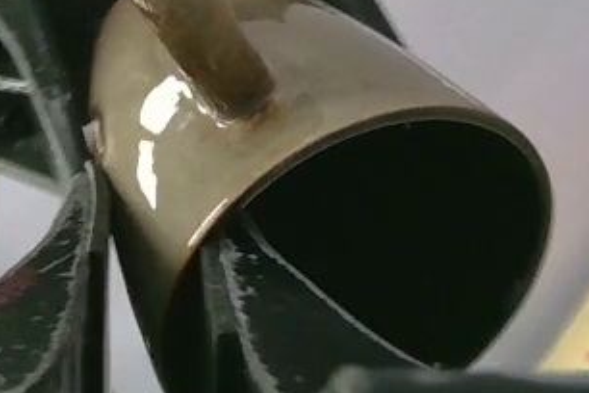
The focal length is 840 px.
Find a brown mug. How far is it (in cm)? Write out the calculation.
Location: (270, 112)
Edges: (110, 178), (482, 104)
Span in pixels = sqrt((482 - 110)^2 + (178 - 104)^2) = 379 px
Actual span: about 5.7 cm
Depth = focal length * actual span / span in pixels = 840 * 5.7 / 379 = 12.6 cm
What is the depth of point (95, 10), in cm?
22.2
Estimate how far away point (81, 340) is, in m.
0.077
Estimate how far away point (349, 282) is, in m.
0.158
